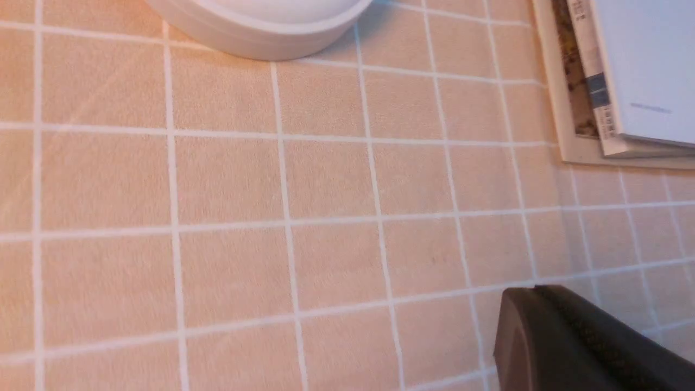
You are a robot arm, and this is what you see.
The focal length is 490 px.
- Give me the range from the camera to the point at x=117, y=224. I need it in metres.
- 0.205 metres from the camera.
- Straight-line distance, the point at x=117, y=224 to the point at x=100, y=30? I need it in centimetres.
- Just about 8.6 centimetres.
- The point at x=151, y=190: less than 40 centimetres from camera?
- Yes.
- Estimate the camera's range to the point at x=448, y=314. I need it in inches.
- The depth is 10.7 inches.
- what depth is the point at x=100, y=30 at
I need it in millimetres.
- Roughly 217 millimetres.
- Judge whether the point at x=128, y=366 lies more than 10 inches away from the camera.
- No.
